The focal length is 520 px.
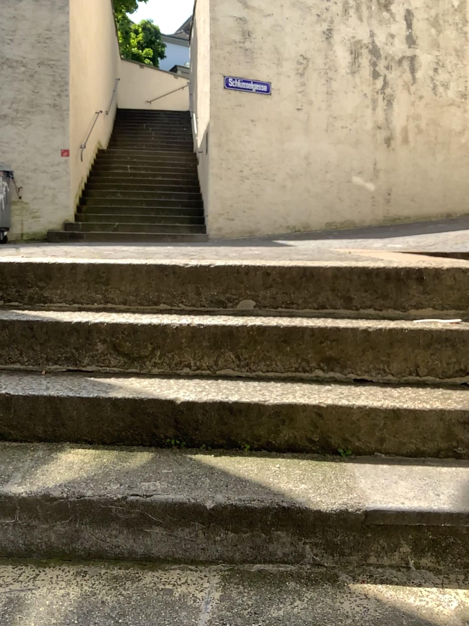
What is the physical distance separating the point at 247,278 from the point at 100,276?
56 centimetres

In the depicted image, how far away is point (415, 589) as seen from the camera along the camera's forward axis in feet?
3.72

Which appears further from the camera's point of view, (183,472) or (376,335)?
(376,335)

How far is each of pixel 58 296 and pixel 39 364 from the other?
344 millimetres

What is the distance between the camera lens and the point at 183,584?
3.74 feet

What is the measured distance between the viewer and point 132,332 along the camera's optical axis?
1.76m

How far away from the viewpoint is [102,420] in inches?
59.2

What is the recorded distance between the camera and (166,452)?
1446mm

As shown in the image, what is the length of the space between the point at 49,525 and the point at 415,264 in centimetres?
145

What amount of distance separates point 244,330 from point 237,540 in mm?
695

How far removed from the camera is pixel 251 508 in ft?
3.94

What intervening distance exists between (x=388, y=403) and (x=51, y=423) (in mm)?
961

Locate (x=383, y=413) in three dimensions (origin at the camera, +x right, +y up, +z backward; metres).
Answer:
(0.41, -0.28, -1.45)

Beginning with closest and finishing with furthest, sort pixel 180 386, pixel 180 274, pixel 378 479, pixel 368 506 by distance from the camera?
pixel 368 506, pixel 378 479, pixel 180 386, pixel 180 274

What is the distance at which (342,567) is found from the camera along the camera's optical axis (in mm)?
1187

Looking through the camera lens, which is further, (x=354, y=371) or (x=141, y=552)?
(x=354, y=371)

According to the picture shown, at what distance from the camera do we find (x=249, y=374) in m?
1.72

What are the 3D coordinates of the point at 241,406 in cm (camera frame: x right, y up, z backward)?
(2, -27, -147)

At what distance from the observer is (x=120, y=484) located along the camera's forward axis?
49.8 inches

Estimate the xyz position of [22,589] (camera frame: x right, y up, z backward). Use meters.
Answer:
(-0.46, -0.60, -1.13)

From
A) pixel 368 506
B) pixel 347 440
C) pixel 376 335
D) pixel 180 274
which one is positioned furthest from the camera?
pixel 180 274

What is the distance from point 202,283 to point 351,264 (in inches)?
21.9

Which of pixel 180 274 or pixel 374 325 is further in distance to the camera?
pixel 180 274
